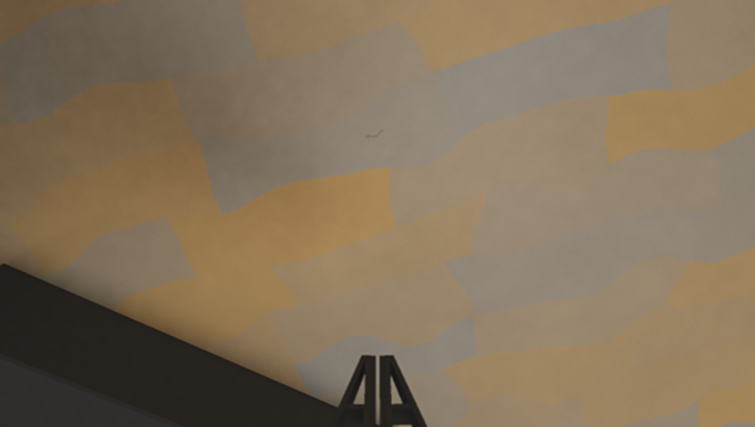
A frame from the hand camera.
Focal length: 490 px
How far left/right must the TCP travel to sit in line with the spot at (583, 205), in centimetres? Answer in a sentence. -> To be in line with the spot at (583, 205), the fingertips should slide 7.0 centimetres right.
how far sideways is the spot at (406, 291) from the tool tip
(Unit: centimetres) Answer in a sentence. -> Compared with the fingertips, the spot at (406, 291) sits off to the side by 1.1 centimetres right.
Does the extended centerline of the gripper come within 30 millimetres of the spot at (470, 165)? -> No
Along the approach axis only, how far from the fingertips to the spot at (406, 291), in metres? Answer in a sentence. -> Moving straight along its axis, the tool tip reaches the level of the spot at (406, 291) after 0.047 metres.
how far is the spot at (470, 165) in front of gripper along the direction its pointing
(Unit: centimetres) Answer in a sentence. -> To be level with the spot at (470, 165), the gripper must still advance 4.7 centimetres.
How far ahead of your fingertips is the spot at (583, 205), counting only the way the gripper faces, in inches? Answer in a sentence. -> The approach depth from the fingertips to the spot at (583, 205) is about 1.9 inches.
